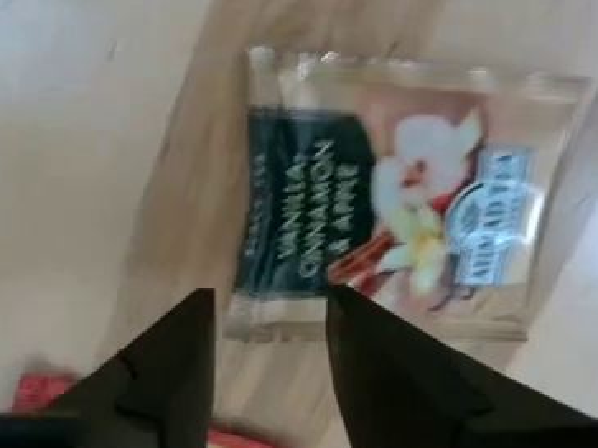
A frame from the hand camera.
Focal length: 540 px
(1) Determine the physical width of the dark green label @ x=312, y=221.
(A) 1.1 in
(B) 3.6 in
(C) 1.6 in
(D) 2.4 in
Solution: A
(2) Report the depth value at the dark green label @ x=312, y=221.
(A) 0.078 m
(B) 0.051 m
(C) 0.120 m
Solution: C
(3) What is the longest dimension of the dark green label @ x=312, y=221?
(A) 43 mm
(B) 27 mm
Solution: A
